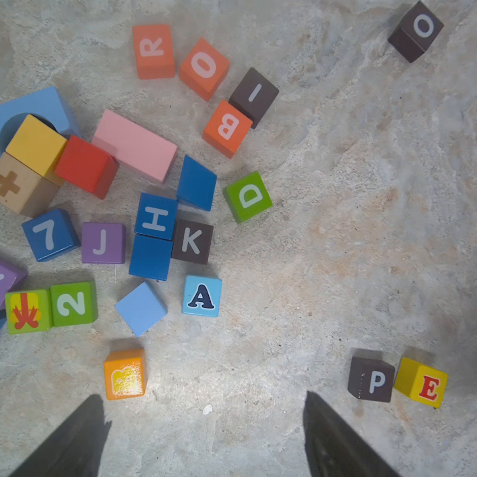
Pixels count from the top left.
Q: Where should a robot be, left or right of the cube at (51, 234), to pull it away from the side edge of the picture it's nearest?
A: right
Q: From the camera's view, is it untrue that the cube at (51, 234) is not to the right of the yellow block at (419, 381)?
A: no
